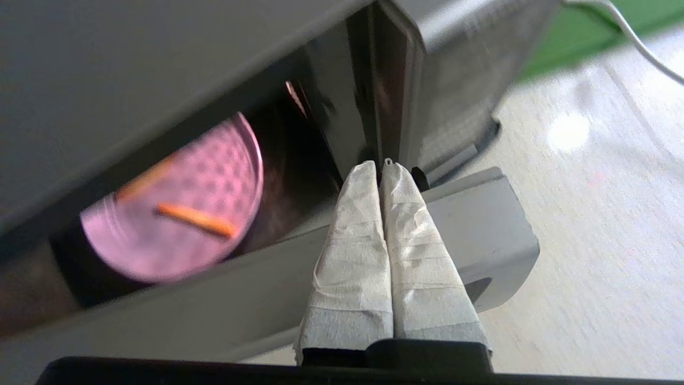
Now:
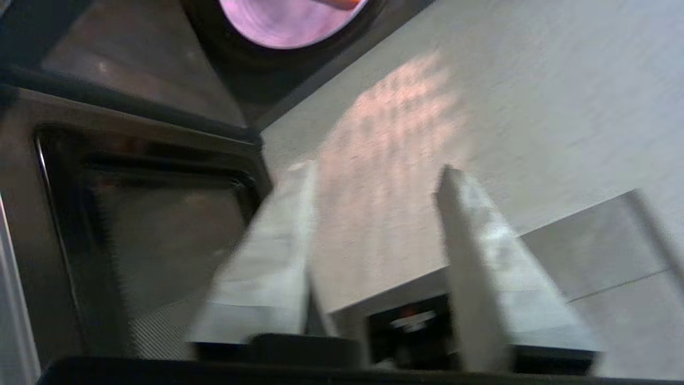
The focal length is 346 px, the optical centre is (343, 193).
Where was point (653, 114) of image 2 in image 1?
[487, 329]
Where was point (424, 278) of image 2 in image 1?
out of view
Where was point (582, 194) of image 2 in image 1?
out of view
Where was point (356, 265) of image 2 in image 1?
out of view
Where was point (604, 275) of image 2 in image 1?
out of view
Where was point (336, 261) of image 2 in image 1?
out of view
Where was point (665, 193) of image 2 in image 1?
out of view
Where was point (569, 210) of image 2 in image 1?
out of view
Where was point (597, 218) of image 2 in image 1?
out of view
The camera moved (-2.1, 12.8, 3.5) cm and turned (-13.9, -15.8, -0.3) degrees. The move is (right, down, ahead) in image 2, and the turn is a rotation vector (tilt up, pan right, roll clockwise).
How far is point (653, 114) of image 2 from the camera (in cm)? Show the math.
In image 1: (487, 329)
Lens distortion: small
Without the rotation = (487, 329) rotated by (13.9, 15.8, 0.3) degrees = (601, 254)
Parallax in y = 254 − 114 = 140 px
Pixels from centre = 254 − 193 = 61 px
Depth = (focal length × move down − pixels from centre × move ahead) / parallax = (346 × 12.8 − 61 × 3.5) / 140 = (4428.8 − 213.5) / 140 = 4215.3 / 140 = 30.1 cm
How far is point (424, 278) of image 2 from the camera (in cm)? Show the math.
In image 1: out of view, so can't triangulate
Estimated depth ≈ 36.7 cm
